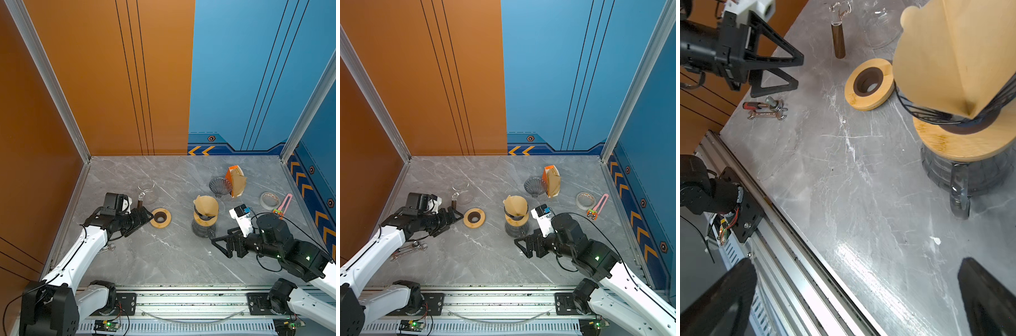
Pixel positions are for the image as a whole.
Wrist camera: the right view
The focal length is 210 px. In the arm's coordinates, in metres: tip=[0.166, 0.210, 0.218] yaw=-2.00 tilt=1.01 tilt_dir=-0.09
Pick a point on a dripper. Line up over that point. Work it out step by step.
Dripper: at (921, 111)
Spot straight below the gripper: (936, 262)
Error right in the picture ≈ 0.033 m (measured in the arm's xy plane; from this camera angle, the point appears left of the landing spot)
Error up in the picture ≈ 0.089 m
Picture right, in the arm's axes = (cos(yaw), sin(yaw)) = (cos(-2.00), sin(-2.00)) = (-0.416, -0.909)
Picture up, in the arm's axes = (-sin(yaw), cos(yaw)) = (0.909, -0.416)
Move = error right · picture right + error up · picture up = 0.033 · (-0.416, -0.909) + 0.089 · (0.909, -0.416) = (0.067, -0.067) m
Target = tip + move = (0.166, 0.210) + (0.067, -0.067) = (0.233, 0.143) m
Length of the move = √(0.067² + (-0.067)²) = 0.095 m
Lined up before moving (within 0.02 m)? 0.095 ≥ 0.02, so no
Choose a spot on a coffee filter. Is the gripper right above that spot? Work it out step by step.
Coffee filter: at (966, 47)
Spot straight below the gripper: (936, 262)
Error right in the picture ≈ 0.072 m
Error up in the picture ≈ 0.147 m
Picture right, in the arm's axes = (cos(yaw), sin(yaw)) = (cos(-2.00), sin(-2.00)) = (-0.416, -0.909)
Picture up, in the arm's axes = (-sin(yaw), cos(yaw)) = (0.909, -0.416)
Move = error right · picture right + error up · picture up = 0.072 · (-0.416, -0.909) + 0.147 · (0.909, -0.416) = (0.104, -0.127) m
Target = tip + move = (0.166, 0.210) + (0.104, -0.127) = (0.270, 0.083) m
Length of the move = √(0.104² + (-0.127)²) = 0.164 m
Lined up (within 0.02 m)? 0.164 ≥ 0.02, so no
